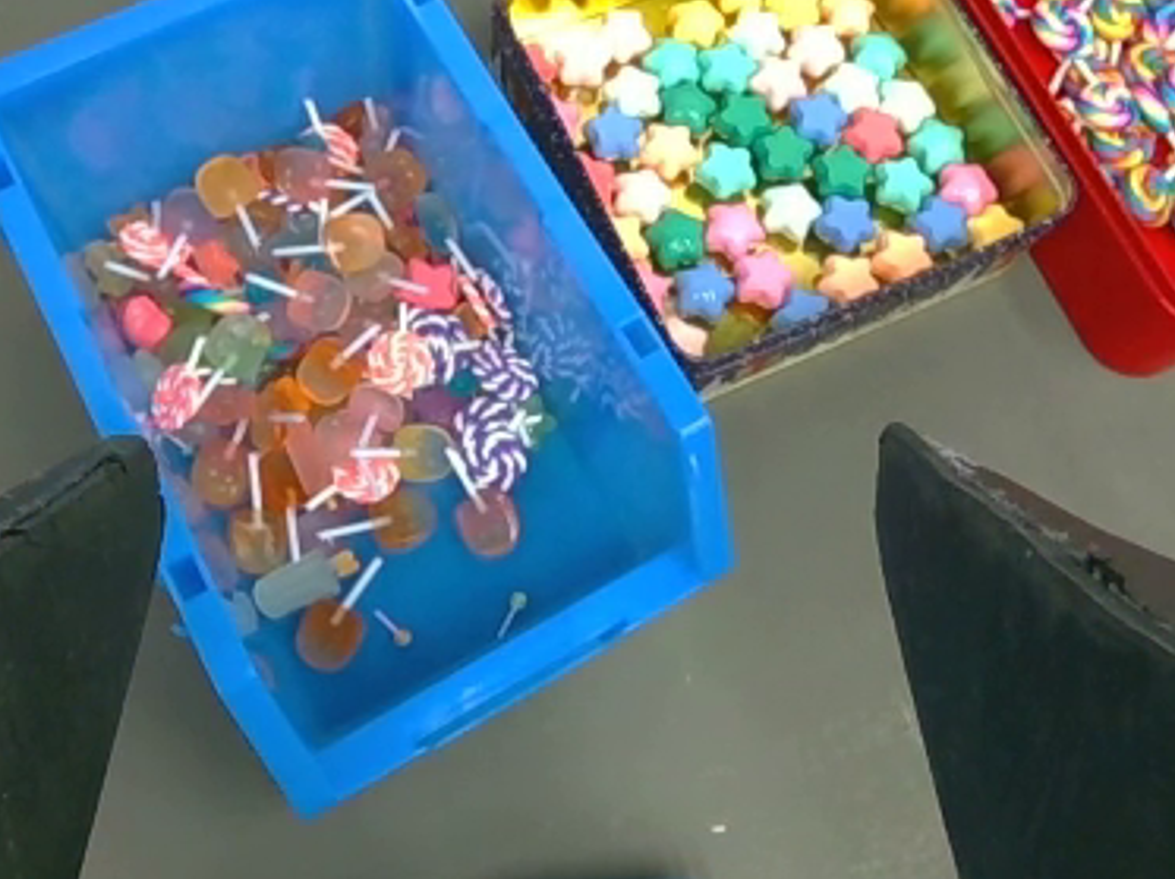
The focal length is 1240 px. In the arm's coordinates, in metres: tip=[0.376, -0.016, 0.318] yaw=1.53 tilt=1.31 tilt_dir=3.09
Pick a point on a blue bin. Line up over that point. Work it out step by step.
Blue bin: at (105, 114)
Where the gripper would land: (478, 718)
Error right in the picture ≈ -0.128 m
Error up in the picture ≈ 0.182 m
Picture right, in the arm's axes = (cos(yaw), sin(yaw)) = (cos(1.53), sin(1.53)) = (0.041, 0.999)
Picture up, in the arm's axes = (-sin(yaw), cos(yaw)) = (-0.999, 0.041)
Move = error right × picture right + error up × picture up = -0.128 × (0.041, 0.999) + 0.182 × (-0.999, 0.041) = (-0.187, -0.120) m
Goal = tip + move = (0.376, -0.016) + (-0.187, -0.120) = (0.189, -0.136) m
Distance to move = √((-0.187)² + (-0.120)²) = 0.222 m
Lined up to begin with (within 0.02 m)? 0.222 ≥ 0.02, so no
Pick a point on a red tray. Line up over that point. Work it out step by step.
Red tray: at (1135, 294)
Where the gripper would land: (478, 718)
Error right in the picture ≈ 0.238 m
Error up in the picture ≈ 0.151 m
Picture right, in the arm's axes = (cos(yaw), sin(yaw)) = (cos(1.53), sin(1.53)) = (0.041, 0.999)
Picture up, in the arm's axes = (-sin(yaw), cos(yaw)) = (-0.999, 0.041)
Move = error right × picture right + error up × picture up = 0.238 × (0.041, 0.999) + 0.151 × (-0.999, 0.041) = (-0.141, 0.244) m
Goal = tip + move = (0.376, -0.016) + (-0.141, 0.244) = (0.235, 0.228) m
Distance to move = √((-0.141)² + 0.244²) = 0.282 m
Lined up to begin with (within 0.02 m)? 0.282 ≥ 0.02, so no
